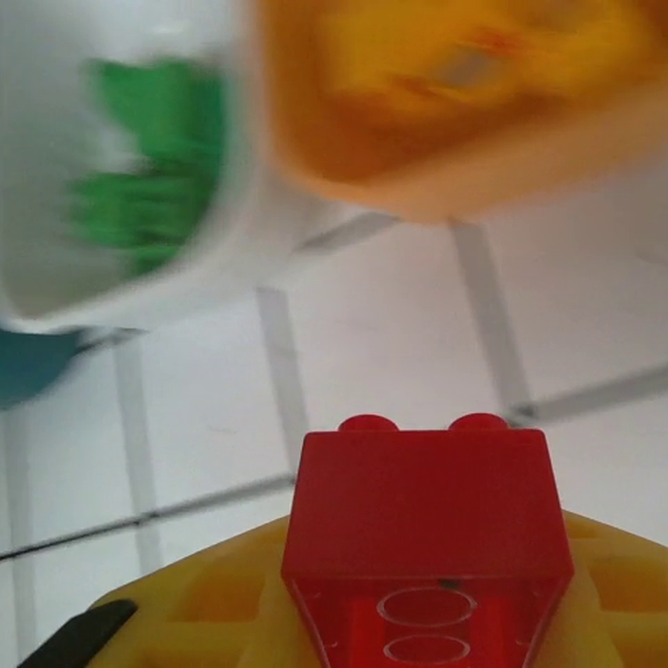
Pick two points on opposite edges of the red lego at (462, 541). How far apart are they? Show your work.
Physical size ≈ 3.3 cm
Opposite edges: (287, 541), (567, 541)
Size in the image = 567 - 287 = 280 px
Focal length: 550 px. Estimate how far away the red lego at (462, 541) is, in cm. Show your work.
Depth = focal length · physical size / size in the image = 550 · 3.3 / 280 = 6.5 cm
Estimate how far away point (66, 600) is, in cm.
29.1
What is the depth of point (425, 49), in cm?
19.1
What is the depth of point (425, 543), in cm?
6.4
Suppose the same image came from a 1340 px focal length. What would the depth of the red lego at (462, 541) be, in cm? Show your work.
Depth = focal length · physical size / size in the image = 1340 · 3.3 / 280 = 15.8 cm
